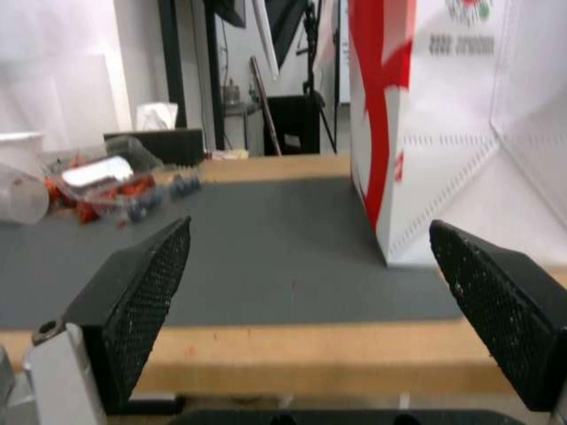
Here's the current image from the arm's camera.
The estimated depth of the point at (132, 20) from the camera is 85 centimetres.
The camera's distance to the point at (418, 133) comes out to 26 centimetres.
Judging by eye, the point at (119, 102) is 81 centimetres from the camera.
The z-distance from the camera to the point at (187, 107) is 114 centimetres.
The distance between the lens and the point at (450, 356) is 19 centimetres.
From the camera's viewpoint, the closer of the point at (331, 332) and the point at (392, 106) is the point at (331, 332).
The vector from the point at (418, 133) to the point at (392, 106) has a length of 3 centimetres.
